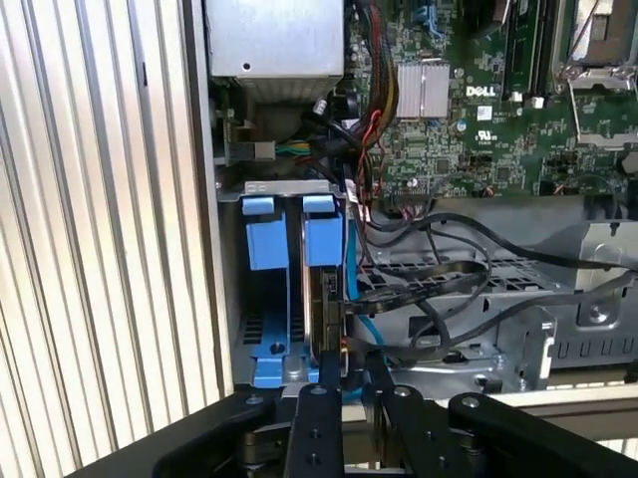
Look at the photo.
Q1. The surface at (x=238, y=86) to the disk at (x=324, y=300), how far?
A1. Approximately 12.9 centimeters

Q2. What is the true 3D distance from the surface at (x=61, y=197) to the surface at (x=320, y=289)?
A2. Approximately 25.6 centimeters

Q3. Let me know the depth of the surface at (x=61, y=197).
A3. Approximately 33.7 centimeters

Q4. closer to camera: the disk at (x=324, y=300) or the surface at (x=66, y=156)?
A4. The disk at (x=324, y=300)

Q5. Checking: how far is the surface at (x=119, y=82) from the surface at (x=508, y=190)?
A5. Approximately 35.7 centimeters

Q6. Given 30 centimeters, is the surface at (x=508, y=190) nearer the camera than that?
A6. Nope

